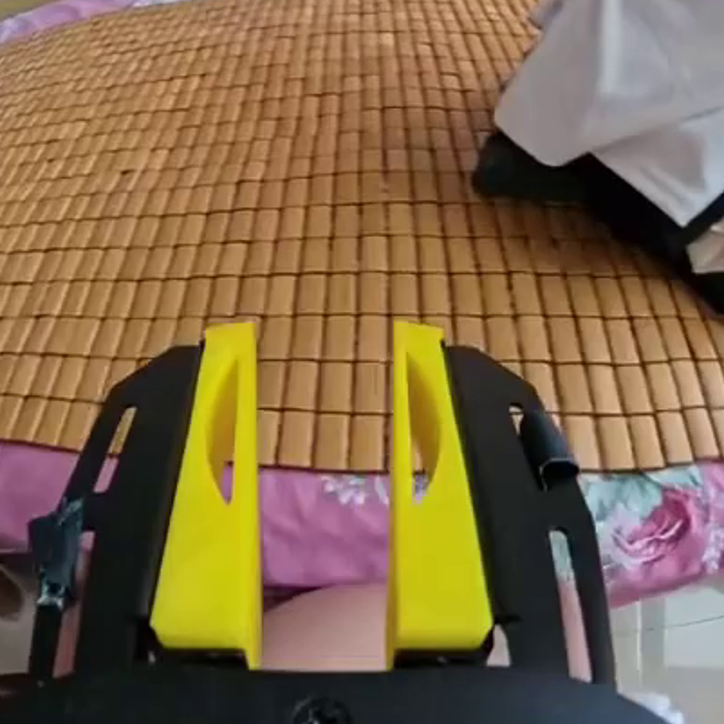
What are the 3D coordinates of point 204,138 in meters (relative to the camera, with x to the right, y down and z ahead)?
(-0.168, -0.240, 0.495)

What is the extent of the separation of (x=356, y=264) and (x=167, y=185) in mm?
220

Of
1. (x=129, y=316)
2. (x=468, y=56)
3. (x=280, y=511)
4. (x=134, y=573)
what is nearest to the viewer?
(x=134, y=573)

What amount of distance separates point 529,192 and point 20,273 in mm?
473

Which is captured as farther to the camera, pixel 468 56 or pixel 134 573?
pixel 468 56

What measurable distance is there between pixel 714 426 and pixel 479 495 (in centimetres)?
33.4

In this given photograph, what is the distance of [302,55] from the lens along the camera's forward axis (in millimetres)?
570

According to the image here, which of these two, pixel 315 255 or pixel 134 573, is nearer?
pixel 134 573

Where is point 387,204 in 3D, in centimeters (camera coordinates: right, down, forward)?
(2.3, -13.5, 42.5)

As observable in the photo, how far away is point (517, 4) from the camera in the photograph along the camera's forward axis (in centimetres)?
63.6

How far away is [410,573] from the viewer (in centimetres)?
6.8

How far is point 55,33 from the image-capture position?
2.334ft

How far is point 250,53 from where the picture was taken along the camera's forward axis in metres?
0.584

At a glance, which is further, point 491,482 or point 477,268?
point 477,268

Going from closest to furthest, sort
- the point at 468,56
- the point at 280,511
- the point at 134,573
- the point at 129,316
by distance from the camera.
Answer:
the point at 134,573, the point at 280,511, the point at 129,316, the point at 468,56

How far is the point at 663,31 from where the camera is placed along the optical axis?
0.249 m

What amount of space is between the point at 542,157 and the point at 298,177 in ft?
0.723

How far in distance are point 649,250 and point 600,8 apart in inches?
8.00

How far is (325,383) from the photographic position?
1.124 feet

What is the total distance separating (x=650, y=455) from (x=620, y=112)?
0.224m

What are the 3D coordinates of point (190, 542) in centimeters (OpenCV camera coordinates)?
(-2.5, 2.7, 6.9)

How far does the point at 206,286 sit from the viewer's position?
15.24 inches

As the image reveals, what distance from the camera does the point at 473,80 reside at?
523 mm
